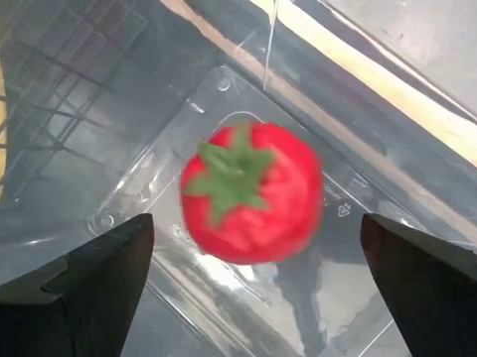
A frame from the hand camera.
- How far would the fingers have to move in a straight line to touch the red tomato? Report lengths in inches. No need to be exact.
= 1
